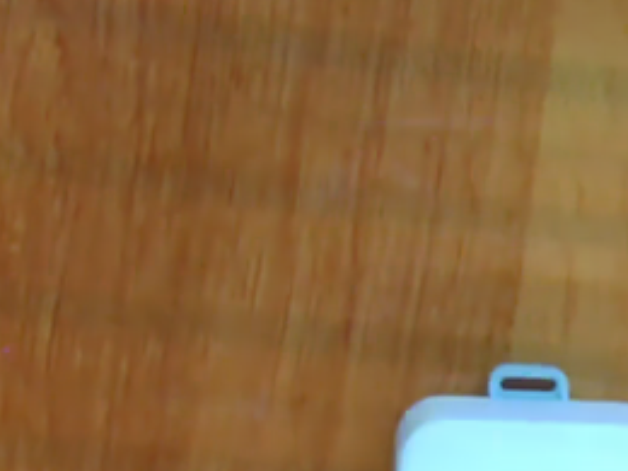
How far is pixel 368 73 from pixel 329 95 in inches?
0.48

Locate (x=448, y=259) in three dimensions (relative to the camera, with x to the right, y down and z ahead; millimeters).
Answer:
(37, 7, 302)

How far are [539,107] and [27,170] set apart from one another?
14.0 cm

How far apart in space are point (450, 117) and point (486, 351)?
0.218ft

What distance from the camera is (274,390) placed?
30.7cm

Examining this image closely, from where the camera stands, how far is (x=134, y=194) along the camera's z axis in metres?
0.30

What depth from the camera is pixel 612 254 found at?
0.981 ft

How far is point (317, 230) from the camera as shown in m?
0.30

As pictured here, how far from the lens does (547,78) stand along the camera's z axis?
0.30 m

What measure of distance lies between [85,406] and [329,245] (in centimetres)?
8.1

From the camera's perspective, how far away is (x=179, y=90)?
302 mm

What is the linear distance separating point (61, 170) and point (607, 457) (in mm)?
165

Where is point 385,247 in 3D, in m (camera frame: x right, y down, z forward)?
(0.020, 0.003, 0.302)

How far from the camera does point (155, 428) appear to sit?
31.0 cm

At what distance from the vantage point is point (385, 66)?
0.30m

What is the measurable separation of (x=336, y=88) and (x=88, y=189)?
73 mm

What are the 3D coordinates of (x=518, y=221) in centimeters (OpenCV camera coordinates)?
(5.7, -0.4, 30.0)

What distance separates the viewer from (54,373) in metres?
0.31
